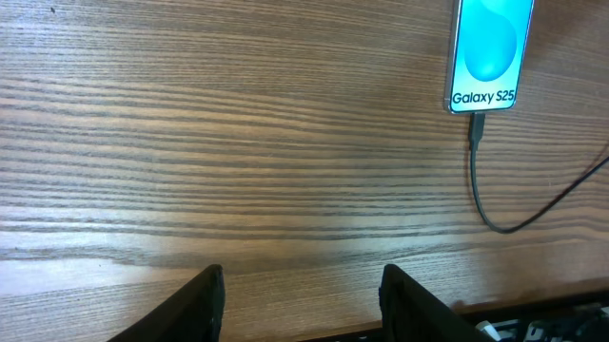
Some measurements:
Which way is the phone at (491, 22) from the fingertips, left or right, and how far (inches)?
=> right 5.9 inches
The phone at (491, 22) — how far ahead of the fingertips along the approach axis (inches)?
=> 8.0 inches
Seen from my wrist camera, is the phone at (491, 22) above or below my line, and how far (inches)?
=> up 2.8 inches
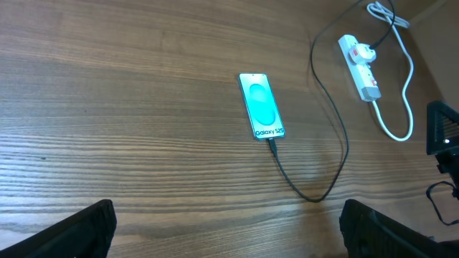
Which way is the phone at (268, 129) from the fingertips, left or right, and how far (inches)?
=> right 2.9 inches
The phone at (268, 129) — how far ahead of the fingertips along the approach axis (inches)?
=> 13.3 inches
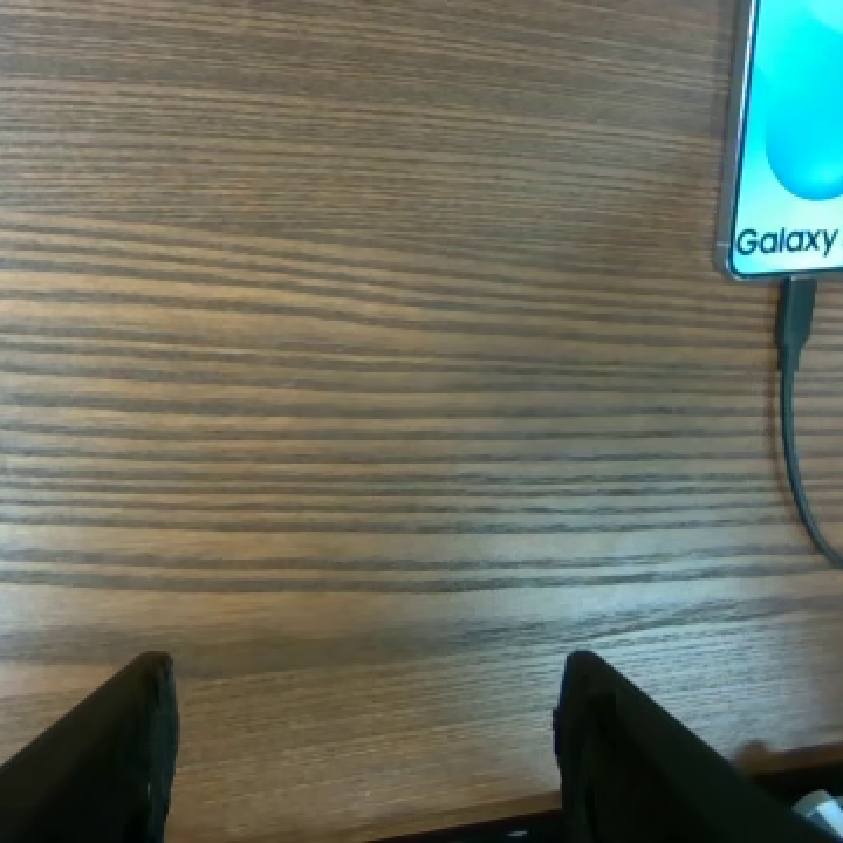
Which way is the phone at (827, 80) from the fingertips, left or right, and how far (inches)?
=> right 5.9 inches
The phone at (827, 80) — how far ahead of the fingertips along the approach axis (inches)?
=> 7.9 inches
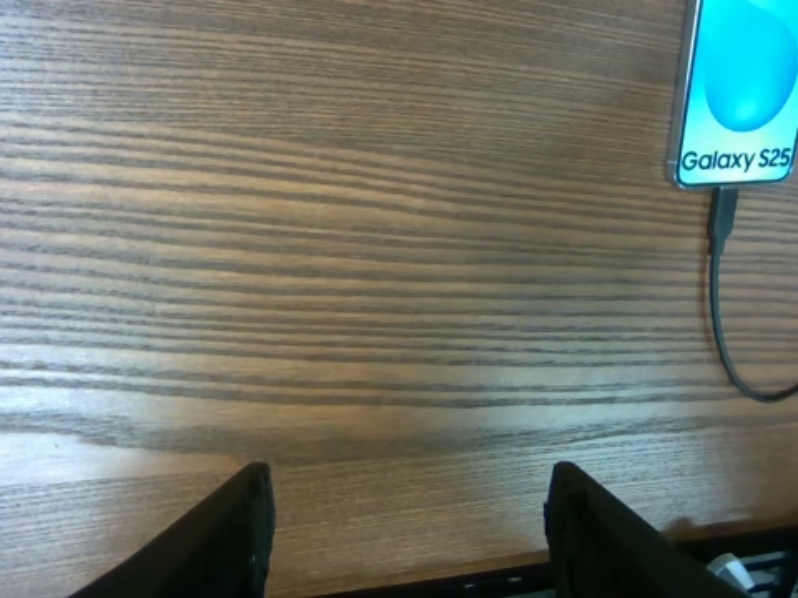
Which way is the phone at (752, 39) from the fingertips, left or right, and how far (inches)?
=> right 6.0 inches
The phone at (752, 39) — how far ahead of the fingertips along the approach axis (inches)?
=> 7.9 inches
